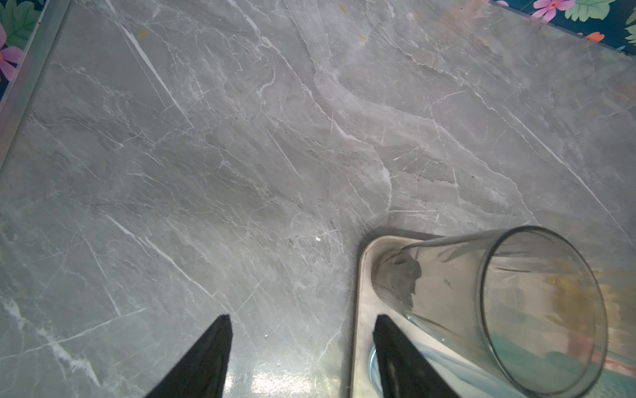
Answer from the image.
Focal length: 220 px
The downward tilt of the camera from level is 72°.
